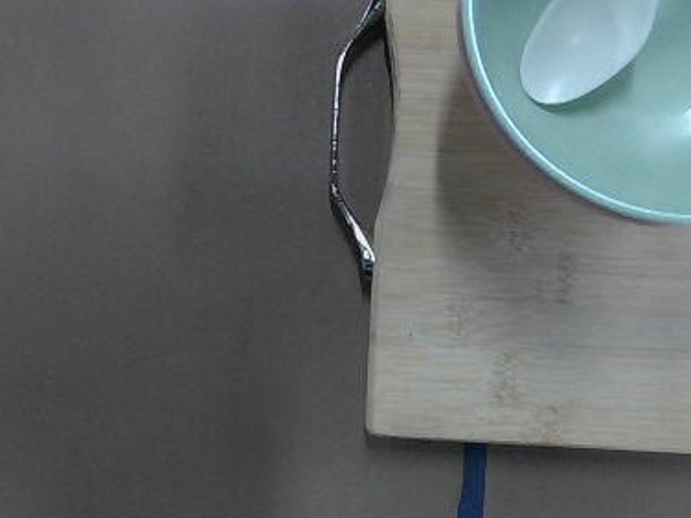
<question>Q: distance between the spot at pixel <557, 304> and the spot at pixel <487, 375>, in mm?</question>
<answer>38 mm</answer>
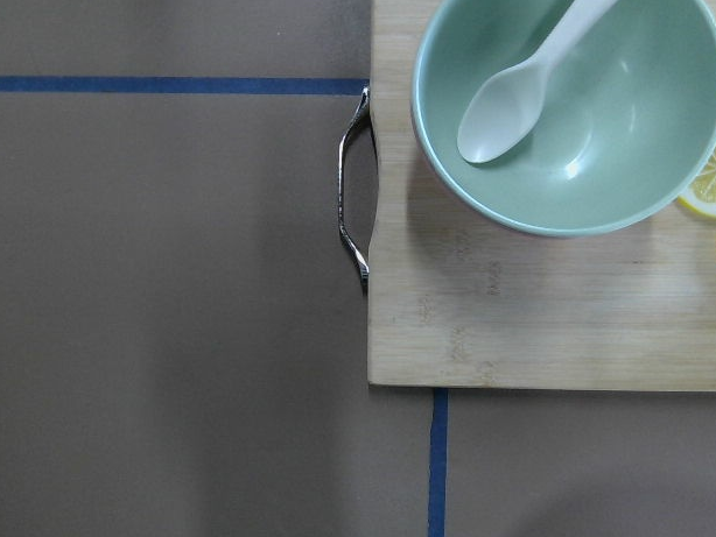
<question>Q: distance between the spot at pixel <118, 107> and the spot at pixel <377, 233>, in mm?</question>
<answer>181 mm</answer>
